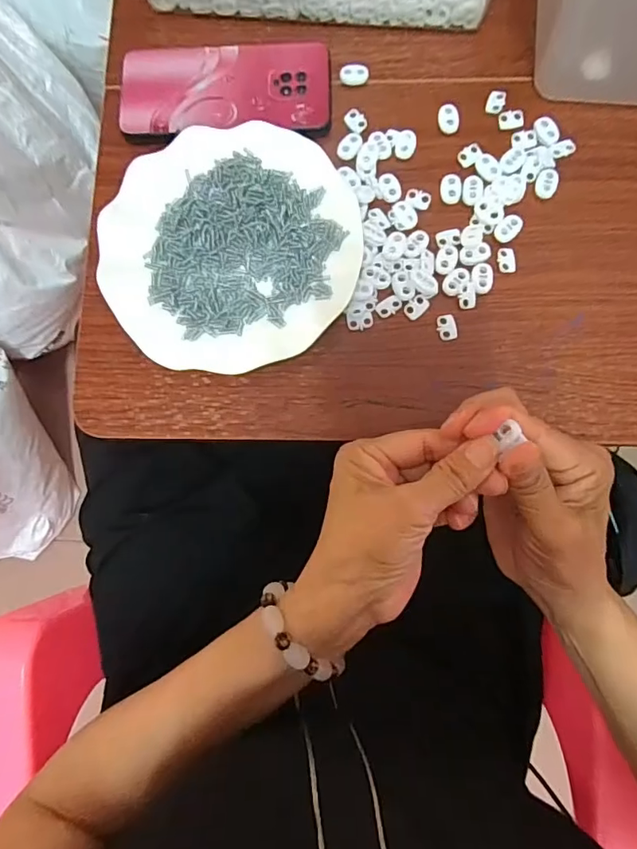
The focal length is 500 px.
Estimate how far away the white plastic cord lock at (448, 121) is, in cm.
38.3
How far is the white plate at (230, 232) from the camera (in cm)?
36.2
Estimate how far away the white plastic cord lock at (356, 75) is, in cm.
39.2
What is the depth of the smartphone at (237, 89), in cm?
38.9
